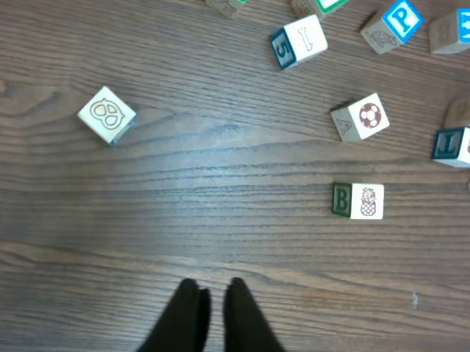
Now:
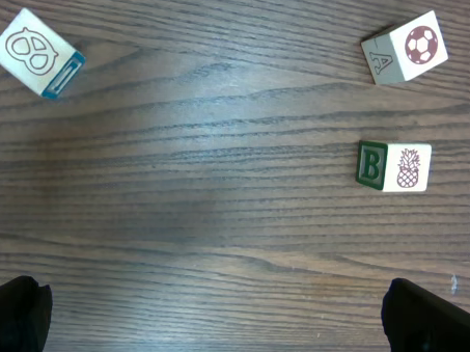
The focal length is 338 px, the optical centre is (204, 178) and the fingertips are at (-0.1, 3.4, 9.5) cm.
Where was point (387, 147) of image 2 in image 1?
[352, 186]
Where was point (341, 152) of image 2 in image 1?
[320, 190]
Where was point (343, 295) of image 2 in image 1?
[327, 306]
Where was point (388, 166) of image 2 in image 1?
[353, 199]
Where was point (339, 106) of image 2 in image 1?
[317, 156]
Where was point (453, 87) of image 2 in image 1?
[399, 145]
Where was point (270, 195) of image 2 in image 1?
[267, 222]
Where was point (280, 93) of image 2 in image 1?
[273, 146]
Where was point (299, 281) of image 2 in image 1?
[291, 294]
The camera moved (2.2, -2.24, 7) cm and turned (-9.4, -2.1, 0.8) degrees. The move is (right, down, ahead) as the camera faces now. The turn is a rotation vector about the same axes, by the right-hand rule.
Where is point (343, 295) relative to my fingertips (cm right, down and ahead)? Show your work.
In image 1: (327, 306)
Lens distortion: small
Corrected for the turn = (327, 306) rotated by (9.4, 2.1, -0.8) degrees = (337, 245)
Disparity in y = 245 - 295 = -50 px
Pixels from centre = 245 - 178 = 67 px
Depth = (focal length * move down - pixels from centre * move ahead) / disparity = (338 * (-2.24) - 67 * 7) / (-50) = (-757.12 - 469) / (-50) = -1226.12 / (-50) = 24.5 cm
Right of the camera = (x - centre x) * depth / focal length = (343 - 204) * 24.5 / 338 = 10.1 cm
Down from the camera = (y - centre y) * depth / focal length = (295 - 178) * 24.5 / 338 = 8.5 cm
Offset = (right, down, depth) - fingertips = (10.1, 8.5, 24.5) - (-0.1, 3.4, 9.5) = (10.2, 5.1, 15.0) cm
Between the fingers? no
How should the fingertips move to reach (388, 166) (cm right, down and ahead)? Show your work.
In image 1: (353, 199)
Lens distortion: small
Corrected for the turn = (353, 199) rotated by (9.4, 2.1, -0.8) degrees = (369, 141)
Disparity in y = 141 - 166 = -25 px
Pixels from centre = 141 - 178 = -37 px
Depth = (focal length * move down - pixels from centre * move ahead) / disparity = (338 * (-2.24) - (-37) * 7) / (-25) = (-757.12 - (-259)) / (-25) = -498.12 / (-25) = 19.9 cm
Right of the camera = (x - centre x) * depth / focal length = (388 - 204) * 19.9 / 338 = 10.8 cm
Down from the camera = (y - centre y) * depth / focal length = (166 - 178) * 19.9 / 338 = -0.7 cm
Offset = (right, down, depth) - fingertips = (10.8, -0.7, 19.9) - (-0.1, 3.4, 9.5) = (10.9, -4.1, 10.4) cm
Between the fingers? no
